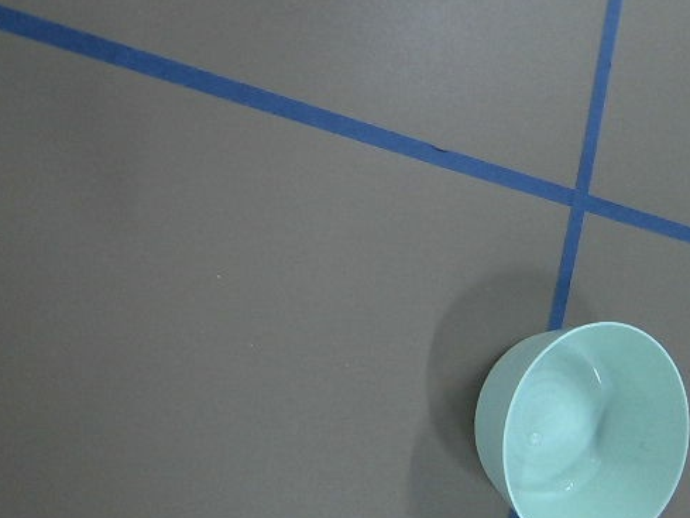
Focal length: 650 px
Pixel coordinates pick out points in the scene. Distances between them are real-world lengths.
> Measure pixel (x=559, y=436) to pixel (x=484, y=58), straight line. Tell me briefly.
~0.221 metres
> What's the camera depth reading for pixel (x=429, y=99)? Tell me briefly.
Maybe 0.354 metres.
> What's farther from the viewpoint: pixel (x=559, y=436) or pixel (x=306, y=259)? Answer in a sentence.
It would be pixel (x=559, y=436).
